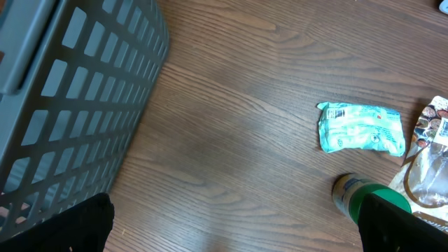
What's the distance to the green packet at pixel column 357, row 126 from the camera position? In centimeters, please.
33.9cm

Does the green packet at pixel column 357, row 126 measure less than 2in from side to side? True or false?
False

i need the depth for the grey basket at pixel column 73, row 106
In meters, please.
0.181m

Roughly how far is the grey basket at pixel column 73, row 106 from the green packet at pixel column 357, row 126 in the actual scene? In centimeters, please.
35.7cm

